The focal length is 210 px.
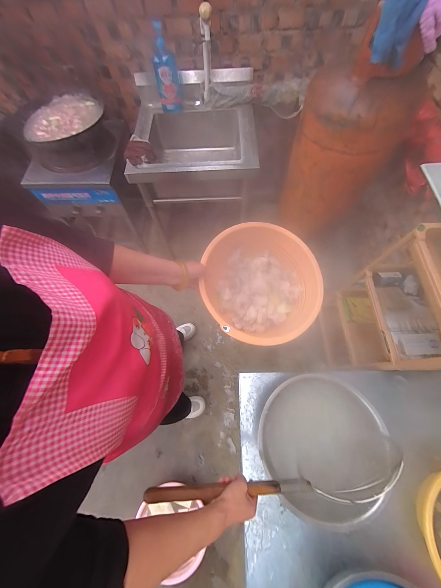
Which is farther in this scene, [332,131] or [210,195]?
[210,195]

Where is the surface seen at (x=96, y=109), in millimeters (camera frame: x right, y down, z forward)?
(-652, -972, 1114)

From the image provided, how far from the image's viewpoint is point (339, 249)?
5.434 ft

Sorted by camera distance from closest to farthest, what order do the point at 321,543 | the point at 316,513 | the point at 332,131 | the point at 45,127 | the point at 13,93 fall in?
the point at 316,513 → the point at 321,543 → the point at 332,131 → the point at 45,127 → the point at 13,93

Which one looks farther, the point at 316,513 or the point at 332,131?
the point at 332,131

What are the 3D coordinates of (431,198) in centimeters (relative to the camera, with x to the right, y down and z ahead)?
(95.5, -43.3, 95.4)

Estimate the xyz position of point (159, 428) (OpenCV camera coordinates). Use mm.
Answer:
(-355, 782, 1228)

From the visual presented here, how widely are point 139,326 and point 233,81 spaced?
1365 mm

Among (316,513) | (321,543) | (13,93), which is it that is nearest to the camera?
(316,513)

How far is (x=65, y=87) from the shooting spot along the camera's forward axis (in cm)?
112.8

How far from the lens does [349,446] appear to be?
2.073 ft

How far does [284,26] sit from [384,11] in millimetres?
607

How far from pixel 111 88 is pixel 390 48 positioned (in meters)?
1.32

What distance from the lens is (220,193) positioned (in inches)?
45.77

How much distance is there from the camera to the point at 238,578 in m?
0.99

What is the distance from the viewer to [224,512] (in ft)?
1.31

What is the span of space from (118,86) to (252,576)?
7.038ft

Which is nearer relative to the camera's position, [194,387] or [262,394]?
[262,394]

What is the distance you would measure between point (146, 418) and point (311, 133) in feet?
3.59

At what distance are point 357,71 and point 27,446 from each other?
1.12 metres

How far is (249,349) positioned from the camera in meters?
1.36

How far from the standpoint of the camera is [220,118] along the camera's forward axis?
1.16 metres

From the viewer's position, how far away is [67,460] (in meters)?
0.19
